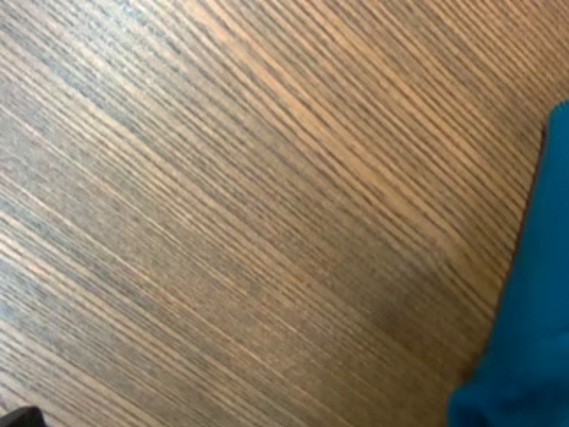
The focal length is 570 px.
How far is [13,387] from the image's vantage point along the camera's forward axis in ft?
0.600

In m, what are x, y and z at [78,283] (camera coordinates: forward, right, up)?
(0.180, -0.063, -0.022)

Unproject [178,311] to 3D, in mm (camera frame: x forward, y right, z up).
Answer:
(182, -33, -31)

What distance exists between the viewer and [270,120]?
0.178 metres

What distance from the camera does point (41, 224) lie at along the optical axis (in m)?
0.178

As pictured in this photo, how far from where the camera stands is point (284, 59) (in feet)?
0.578

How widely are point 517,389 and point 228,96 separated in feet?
0.445

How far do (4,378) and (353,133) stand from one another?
13.2cm

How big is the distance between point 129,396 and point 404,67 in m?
0.135

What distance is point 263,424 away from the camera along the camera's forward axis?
0.187 meters

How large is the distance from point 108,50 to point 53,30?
16mm

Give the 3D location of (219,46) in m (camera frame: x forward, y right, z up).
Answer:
(0.175, -0.019, 0.050)

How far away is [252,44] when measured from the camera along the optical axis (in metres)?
0.176

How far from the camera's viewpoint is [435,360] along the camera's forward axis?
0.187 m

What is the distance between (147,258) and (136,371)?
0.120ft

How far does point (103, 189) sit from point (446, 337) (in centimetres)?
11.9

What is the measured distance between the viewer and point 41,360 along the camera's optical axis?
18.2 centimetres

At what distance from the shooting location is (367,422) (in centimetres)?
18.8
